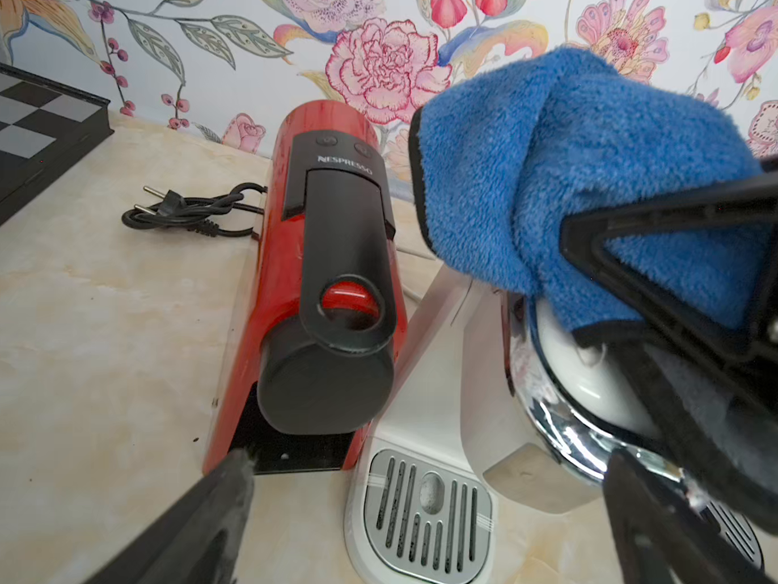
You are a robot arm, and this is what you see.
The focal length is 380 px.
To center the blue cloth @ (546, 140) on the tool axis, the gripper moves 3.9 cm right and 6.3 cm up.
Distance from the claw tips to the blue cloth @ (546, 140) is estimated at 10.1 cm.
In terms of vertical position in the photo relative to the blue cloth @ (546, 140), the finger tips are further down.
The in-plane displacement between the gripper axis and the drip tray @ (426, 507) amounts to 0.3 cm left and 20.4 cm down.
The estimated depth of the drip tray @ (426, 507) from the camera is 29.2 cm.
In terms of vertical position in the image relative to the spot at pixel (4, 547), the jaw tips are further up.
